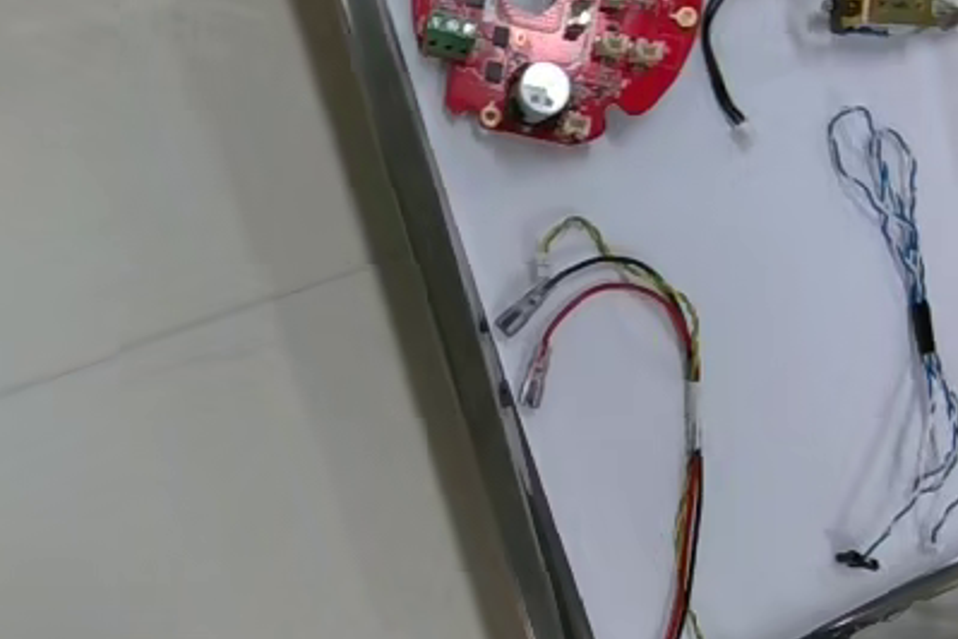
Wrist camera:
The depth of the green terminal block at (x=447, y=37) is 29 centimeters.
